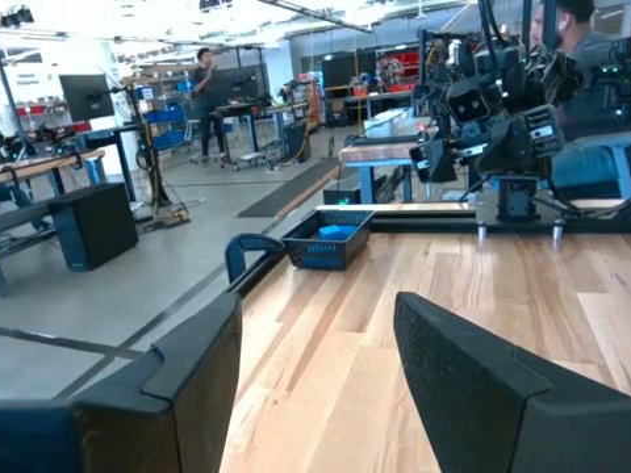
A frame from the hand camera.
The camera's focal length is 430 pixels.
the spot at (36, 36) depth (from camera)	4.195 m.
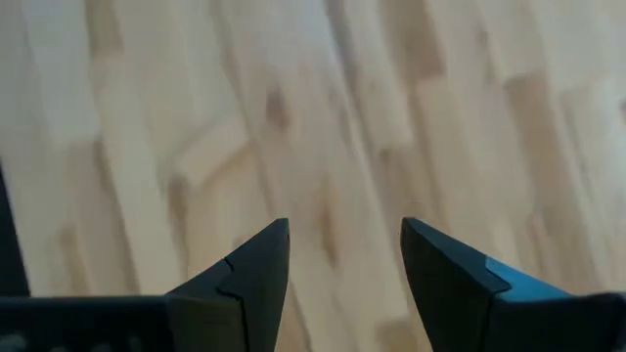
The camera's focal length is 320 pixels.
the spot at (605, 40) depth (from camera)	0.275 m.
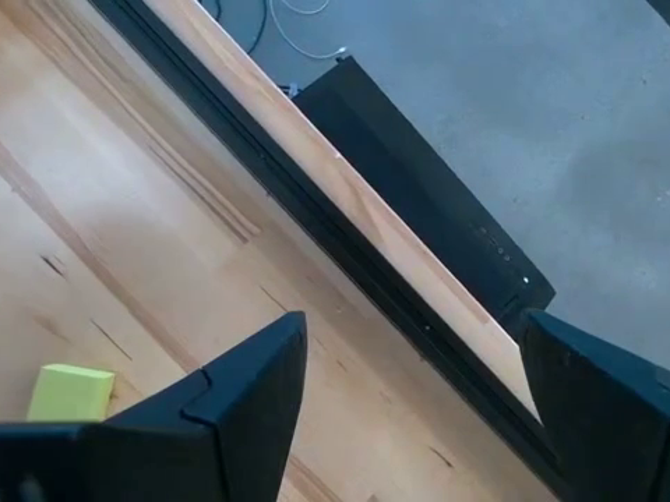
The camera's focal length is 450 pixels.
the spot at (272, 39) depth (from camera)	1.217 m.
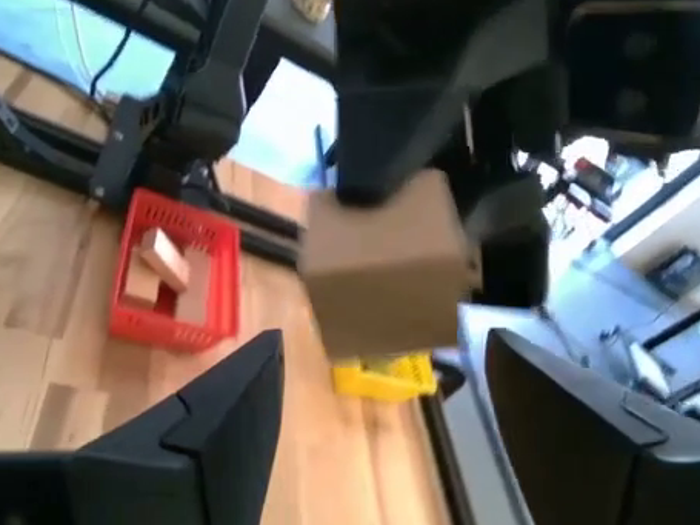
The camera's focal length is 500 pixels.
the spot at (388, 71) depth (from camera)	0.128 m.
